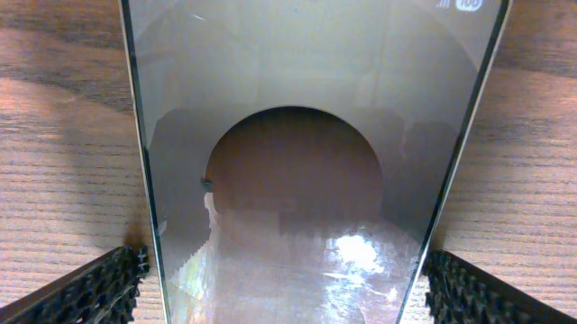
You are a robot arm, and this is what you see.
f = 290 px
**Question:** Pixel <158, 300> vs pixel <215, 191>: is the first one farther from the camera? Yes or no?
**Answer:** Yes.

**Question:** How far does pixel <497, 30> sit from pixel <158, 300>? No need to be exact.
**Answer:** 5 inches.

**Question:** Looking at this photo, what's the depth of pixel <331, 274>? No need to be exact.
**Answer:** 4 inches.

**Question:** Looking at this photo, what's the depth of pixel <48, 76>? No need to be exact.
**Answer:** 3 inches.

**Question:** how far away is pixel <331, 274> from pixel <32, 156>
No need to be exact.
**Answer:** 4 inches.

**Question:** Tell me the distance from the viewpoint to pixel <32, 156>. No need to be exact.
**Answer:** 3 inches.

